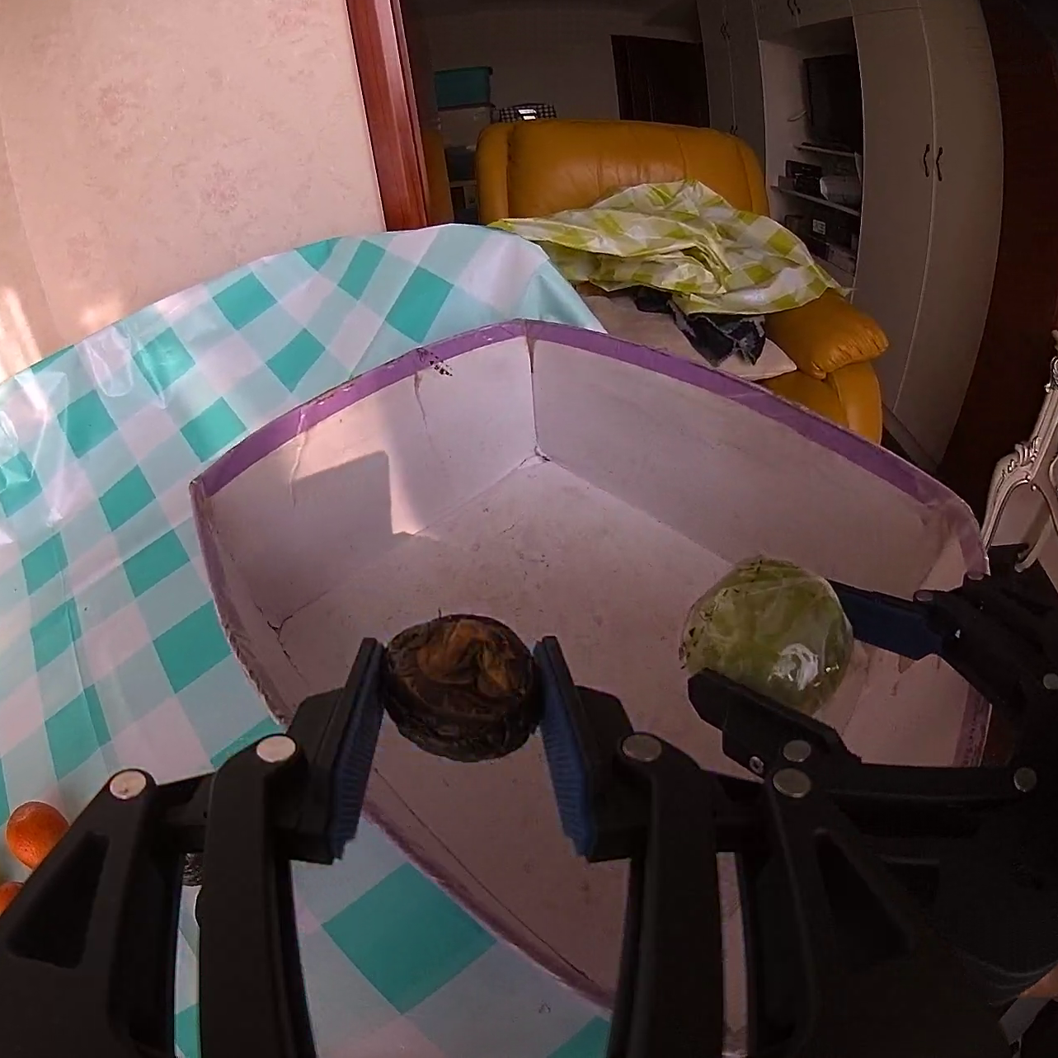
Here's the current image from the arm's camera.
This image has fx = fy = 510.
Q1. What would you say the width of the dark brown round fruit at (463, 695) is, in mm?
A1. My estimate is 34 mm.

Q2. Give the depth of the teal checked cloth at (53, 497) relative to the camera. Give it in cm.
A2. Maybe 40.9 cm.

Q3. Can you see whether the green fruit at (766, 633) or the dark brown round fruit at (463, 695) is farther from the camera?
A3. My answer is the green fruit.

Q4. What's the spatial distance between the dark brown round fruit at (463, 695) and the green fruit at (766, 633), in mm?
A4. roughly 93 mm

